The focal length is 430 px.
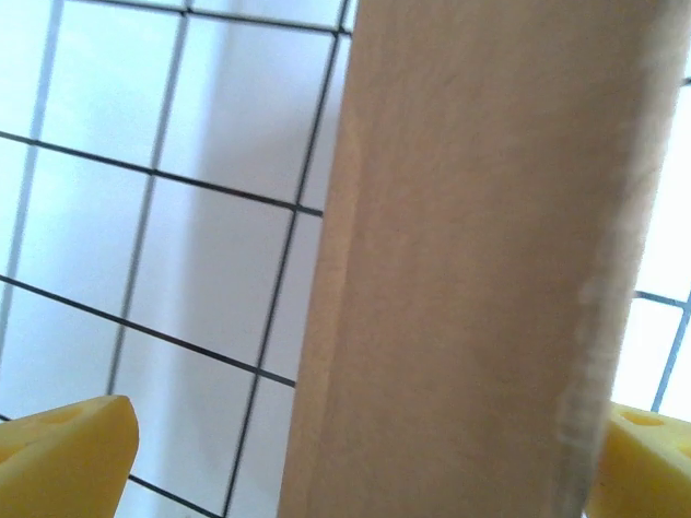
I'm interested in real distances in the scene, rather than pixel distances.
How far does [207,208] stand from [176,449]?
0.155 meters

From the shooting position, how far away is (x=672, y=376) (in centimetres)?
20.1

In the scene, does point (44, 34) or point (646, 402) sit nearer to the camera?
point (646, 402)

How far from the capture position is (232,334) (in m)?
0.261

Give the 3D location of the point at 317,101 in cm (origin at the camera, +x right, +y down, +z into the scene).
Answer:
(-1.6, -8.9, 24.3)

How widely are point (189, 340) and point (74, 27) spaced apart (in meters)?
0.221

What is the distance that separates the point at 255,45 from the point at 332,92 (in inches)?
2.25

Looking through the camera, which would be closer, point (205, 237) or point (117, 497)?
point (117, 497)

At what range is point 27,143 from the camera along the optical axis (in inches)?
11.68

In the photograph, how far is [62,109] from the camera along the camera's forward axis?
0.288 metres

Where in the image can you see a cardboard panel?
(485,270)

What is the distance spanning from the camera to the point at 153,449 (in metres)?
0.278

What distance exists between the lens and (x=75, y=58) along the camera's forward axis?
0.933 feet

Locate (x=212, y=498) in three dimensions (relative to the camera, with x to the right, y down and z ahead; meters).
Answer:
(-0.084, 0.151, 0.268)

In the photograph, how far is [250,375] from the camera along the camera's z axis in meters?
0.259

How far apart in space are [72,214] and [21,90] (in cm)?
9.7

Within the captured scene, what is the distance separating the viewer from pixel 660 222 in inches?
7.91

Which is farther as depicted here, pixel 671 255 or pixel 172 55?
pixel 172 55
